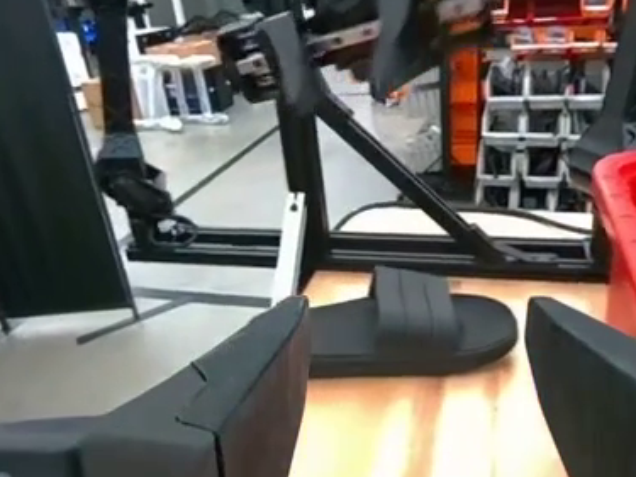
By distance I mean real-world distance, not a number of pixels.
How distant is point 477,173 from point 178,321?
130.9cm

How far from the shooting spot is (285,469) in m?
0.090

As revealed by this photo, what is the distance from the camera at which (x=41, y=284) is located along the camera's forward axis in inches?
84.32

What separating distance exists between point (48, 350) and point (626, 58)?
6.788 ft

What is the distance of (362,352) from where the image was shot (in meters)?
0.507

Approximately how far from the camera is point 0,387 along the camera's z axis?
6.188 feet

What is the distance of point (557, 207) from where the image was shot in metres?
2.127

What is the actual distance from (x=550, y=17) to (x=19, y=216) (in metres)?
2.044

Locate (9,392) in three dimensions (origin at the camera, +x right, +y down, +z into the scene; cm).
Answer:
(-98.6, 49.5, 185.4)

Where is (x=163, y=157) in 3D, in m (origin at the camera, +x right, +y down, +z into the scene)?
(-1.062, -0.569, 3.901)

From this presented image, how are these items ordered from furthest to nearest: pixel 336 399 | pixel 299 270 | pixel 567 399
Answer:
pixel 299 270 → pixel 336 399 → pixel 567 399

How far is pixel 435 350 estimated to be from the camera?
49.6 centimetres

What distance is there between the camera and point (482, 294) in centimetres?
60.3

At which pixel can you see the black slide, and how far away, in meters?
(411,319), 0.494 meters

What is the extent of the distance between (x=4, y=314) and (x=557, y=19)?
7.786 ft

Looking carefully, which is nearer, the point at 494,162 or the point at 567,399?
the point at 567,399

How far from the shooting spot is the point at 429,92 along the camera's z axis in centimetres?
255.9

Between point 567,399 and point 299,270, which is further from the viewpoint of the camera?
point 299,270
